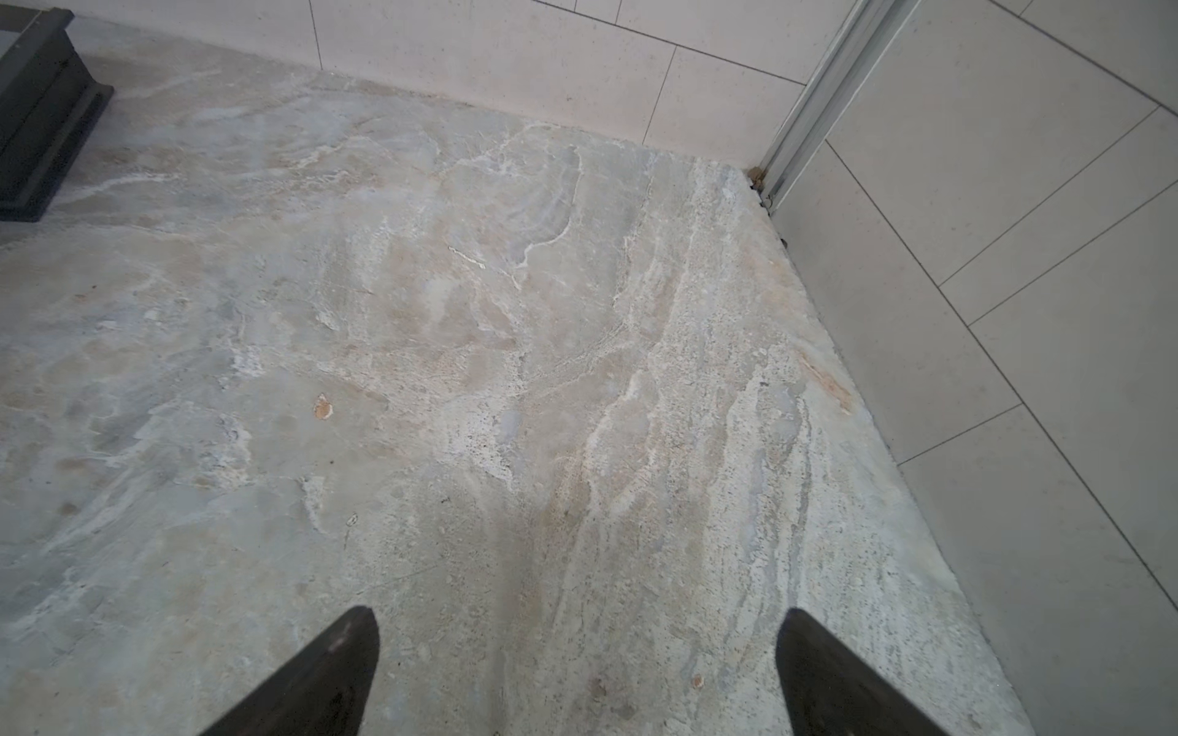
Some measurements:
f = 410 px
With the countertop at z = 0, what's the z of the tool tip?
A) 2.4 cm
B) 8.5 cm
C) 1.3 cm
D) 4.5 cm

B) 8.5 cm

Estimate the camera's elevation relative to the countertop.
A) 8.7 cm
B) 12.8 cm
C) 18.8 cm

C) 18.8 cm

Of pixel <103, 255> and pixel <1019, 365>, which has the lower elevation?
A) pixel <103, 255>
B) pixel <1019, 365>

A) pixel <103, 255>

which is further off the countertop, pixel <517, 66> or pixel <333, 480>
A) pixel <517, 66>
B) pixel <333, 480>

A) pixel <517, 66>

